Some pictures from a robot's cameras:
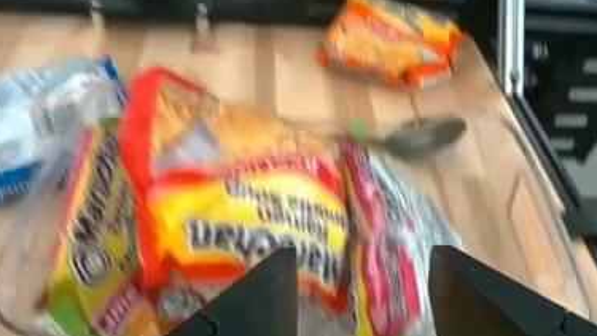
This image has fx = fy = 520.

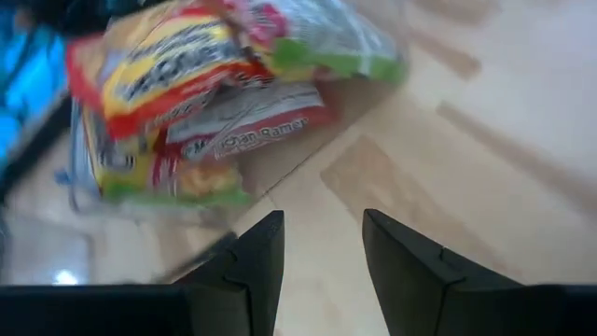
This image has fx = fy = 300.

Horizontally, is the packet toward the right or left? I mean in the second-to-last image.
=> Left
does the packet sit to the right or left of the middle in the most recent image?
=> Left
